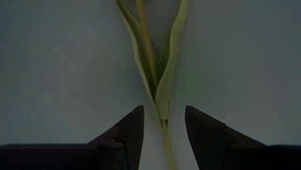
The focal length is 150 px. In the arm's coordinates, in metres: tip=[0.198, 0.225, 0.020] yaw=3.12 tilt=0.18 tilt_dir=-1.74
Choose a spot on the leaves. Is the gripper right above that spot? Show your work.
Leaves: pixel (160, 71)
Going straight down, the gripper lands at: (162, 104)
Gap right in the picture ≈ -0.003 m
Gap up in the picture ≈ 0.029 m
Picture right, in the arm's axes = (cos(yaw), sin(yaw)) = (cos(3.12), sin(3.12)) = (-1.000, 0.022)
Picture up, in the arm's axes = (-sin(yaw), cos(yaw)) = (-0.022, -1.000)
Move = gap right × picture right + gap up × picture up = -0.003 × (-1.000, 0.022) + 0.029 × (-0.022, -1.000) = (0.002, -0.029) m
Goal = tip + move = (0.198, 0.225) + (0.002, -0.029) = (0.200, 0.196) m
Length of the move = √(0.002² + (-0.029)²) = 0.029 m
Lined up (within 0.02 m)? 0.029 ≥ 0.02, so no
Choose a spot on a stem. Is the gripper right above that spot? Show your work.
Stem: pixel (166, 140)
Going straight down, the gripper lands at: (162, 104)
Gap right in the picture ≈ 0.004 m
Gap up in the picture ≈ -0.036 m
Picture right, in the arm's axes = (cos(yaw), sin(yaw)) = (cos(3.12), sin(3.12)) = (-1.000, 0.022)
Picture up, in the arm's axes = (-sin(yaw), cos(yaw)) = (-0.022, -1.000)
Move = gap right × picture right + gap up × picture up = 0.004 × (-1.000, 0.022) + (-0.036) × (-0.022, -1.000) = (-0.003, 0.036) m
Goal = tip + move = (0.198, 0.225) + (-0.003, 0.036) = (0.195, 0.261) m
Length of the move = √((-0.003)² + 0.036²) = 0.036 m
Lined up (within 0.02 m)? 0.036 ≥ 0.02, so no
